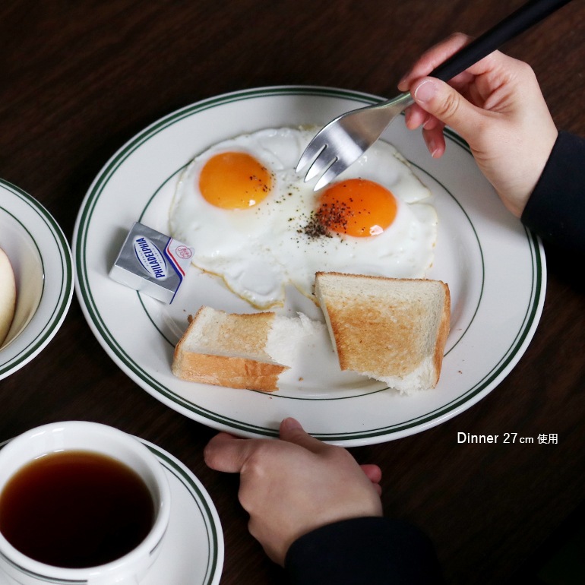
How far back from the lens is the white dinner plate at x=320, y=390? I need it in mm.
557 millimetres or so.

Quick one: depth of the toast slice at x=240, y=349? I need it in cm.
About 56.0 centimetres.

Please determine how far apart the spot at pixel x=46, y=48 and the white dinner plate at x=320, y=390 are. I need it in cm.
Roughly 29.3 centimetres.

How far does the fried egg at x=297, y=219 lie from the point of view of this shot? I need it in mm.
Its depth is about 640 millimetres.

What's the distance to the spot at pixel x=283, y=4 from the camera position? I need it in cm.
Around 70.3 centimetres.

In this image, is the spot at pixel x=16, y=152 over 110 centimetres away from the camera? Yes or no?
No.

